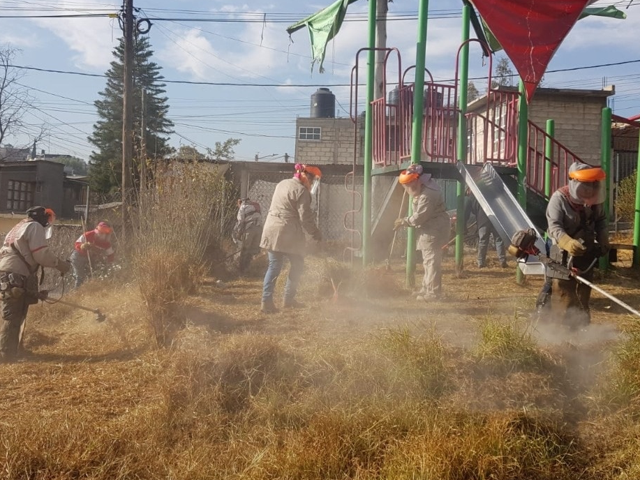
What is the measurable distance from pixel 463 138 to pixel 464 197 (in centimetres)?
111

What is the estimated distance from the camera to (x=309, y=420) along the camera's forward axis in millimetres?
4217

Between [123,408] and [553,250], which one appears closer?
[123,408]

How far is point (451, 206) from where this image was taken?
1830 cm

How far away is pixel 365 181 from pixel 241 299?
7.76ft

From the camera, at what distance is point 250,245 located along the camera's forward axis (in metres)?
11.2

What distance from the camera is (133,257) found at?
10.2 m

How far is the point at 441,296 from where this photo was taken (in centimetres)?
786

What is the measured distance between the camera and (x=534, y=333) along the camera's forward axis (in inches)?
229

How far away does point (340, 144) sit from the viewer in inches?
1525

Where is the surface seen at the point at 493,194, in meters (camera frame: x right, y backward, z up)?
(2.06, -8.29, 0.55)

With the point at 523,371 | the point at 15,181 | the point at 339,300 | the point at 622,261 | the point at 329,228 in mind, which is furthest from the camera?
the point at 15,181

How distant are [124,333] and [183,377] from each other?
2.43 meters

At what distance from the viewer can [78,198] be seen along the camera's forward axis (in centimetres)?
4336

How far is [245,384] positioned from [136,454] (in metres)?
0.99

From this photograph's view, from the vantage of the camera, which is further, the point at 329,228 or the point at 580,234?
the point at 329,228

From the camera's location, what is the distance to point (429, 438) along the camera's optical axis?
3804mm

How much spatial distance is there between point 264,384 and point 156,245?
476cm

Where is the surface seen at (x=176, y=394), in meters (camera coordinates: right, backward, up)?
(-0.93, -4.52, -1.00)

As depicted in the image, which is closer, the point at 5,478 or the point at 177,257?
the point at 5,478

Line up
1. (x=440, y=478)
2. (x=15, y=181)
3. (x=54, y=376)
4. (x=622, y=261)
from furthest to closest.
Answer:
(x=15, y=181) > (x=622, y=261) > (x=54, y=376) > (x=440, y=478)

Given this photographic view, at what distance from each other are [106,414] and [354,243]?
6.83 metres

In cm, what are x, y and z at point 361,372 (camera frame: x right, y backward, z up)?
(27, -468, -88)
